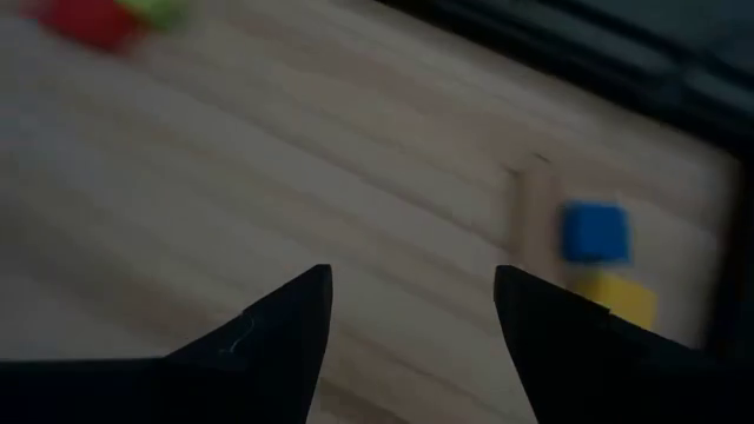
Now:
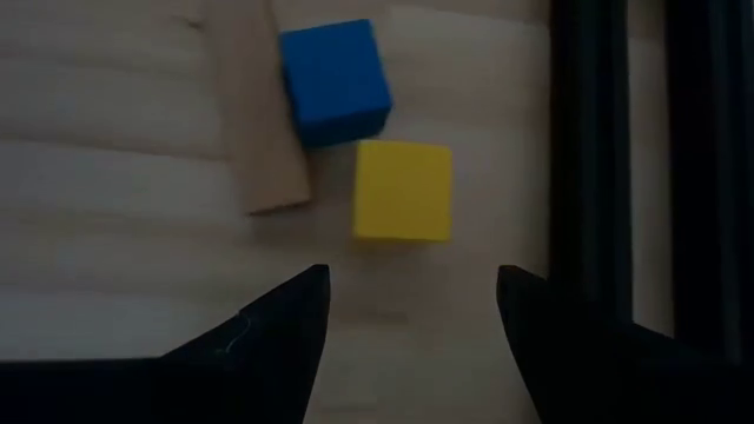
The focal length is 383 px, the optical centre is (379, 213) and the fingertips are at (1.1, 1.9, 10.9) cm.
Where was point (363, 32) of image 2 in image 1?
[616, 216]
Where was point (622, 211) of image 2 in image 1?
out of view
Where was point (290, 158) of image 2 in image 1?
[551, 263]
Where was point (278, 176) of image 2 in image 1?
[539, 270]
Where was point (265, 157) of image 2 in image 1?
[535, 257]
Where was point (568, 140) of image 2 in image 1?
[726, 307]
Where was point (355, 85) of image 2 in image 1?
[607, 241]
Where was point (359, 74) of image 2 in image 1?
[611, 236]
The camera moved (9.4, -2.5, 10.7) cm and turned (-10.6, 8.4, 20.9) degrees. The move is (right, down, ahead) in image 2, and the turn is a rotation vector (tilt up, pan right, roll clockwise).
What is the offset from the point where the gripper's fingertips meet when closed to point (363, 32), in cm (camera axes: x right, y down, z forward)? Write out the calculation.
Same point in image 1: (616, 216)
Lens distortion: small
With the camera's turn undone = (616, 216) rotated by (10.6, -8.4, -20.9) degrees = (526, 76)
Parallax in x = 526 - 363 = 163 px
Pixels from centre = 526 - 379 = 147 px
Depth = (focal length * move right - pixels from centre * move ahead) / parallax = (383 * 9.4 - 147 * 10.7) / 163 = (3600.2 - 1572.9) / 163 = 2027.3 / 163 = 12.4 cm
Right of the camera = (x - centre x) * depth / focal length = (363 - 379) * 12.4 / 383 = -0.5 cm
Down from the camera = (y - centre y) * depth / focal length = (32 - 213) * 12.4 / 383 = -5.9 cm
From the fingertips = (right, down, depth) - fingertips = (-0.5, -5.9, 12.4) - (1.1, 1.9, 10.9) = (-1.6, -7.8, 1.5) cm
Between the fingers? no
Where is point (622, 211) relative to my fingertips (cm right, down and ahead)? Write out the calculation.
Same point in image 1: out of view, so can't triangulate
Depth by eye ≈ 13.6 cm
Right of the camera = (x - centre x) * depth / focal length = (622 - 379) * 13.6 / 383 = 8.6 cm
Down from the camera = (y - centre y) * depth / focal length = (211 - 213) * 13.6 / 383 = -0.1 cm
From the fingertips = (right, down, depth) - fingertips = (8.6, -0.1, 13.6) - (1.1, 1.9, 10.9) = (7.5, -2.0, 2.7) cm
Between the fingers? no
